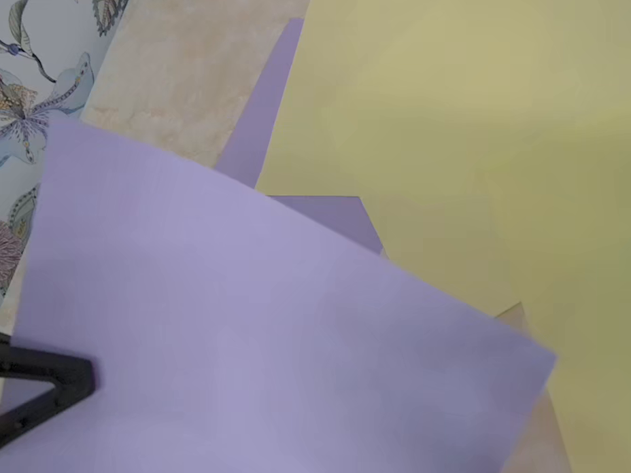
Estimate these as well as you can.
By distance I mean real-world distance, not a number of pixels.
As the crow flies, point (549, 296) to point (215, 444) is 16.8 cm.
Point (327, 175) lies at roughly 33.6 cm from the camera.
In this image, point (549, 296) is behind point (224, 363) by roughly 6.0 cm.
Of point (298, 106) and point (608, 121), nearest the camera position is point (608, 121).
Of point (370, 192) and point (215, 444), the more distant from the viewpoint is point (370, 192).
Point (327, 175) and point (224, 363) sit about 19.9 cm from each other.
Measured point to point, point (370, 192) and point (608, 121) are 13.6 cm apart.
